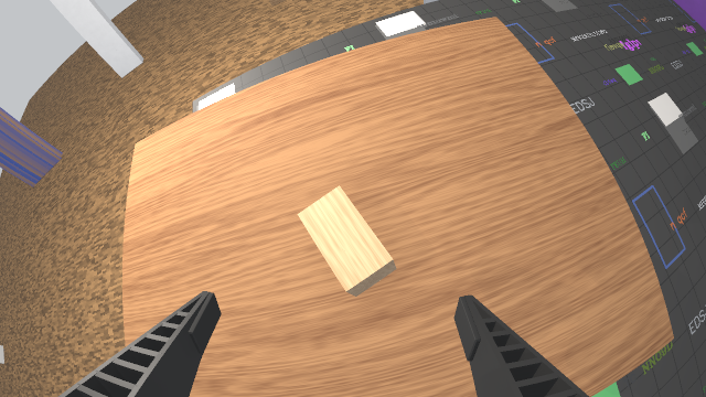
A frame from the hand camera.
> Along the approach direction, how far must the gripper still advance to reach the block? Report lengths in metres.
0.108
> Looking at this photo, what's the depth of point [350, 183]? Report lengths in metres.
0.297
> how far is point [350, 183] off the gripper centerline, left or right? Report lengths in metres. Count right as positive.
0.002
> Is the robot's tool lined up with the block, allowing 0.015 meters of error?
No.
> How close are the fingertips to point [565, 72], distance-wise? Report lengths in metres.
0.381
> L/R offset to point [545, 280] from the tips? Report lengths in metres. Positive means right.
0.169
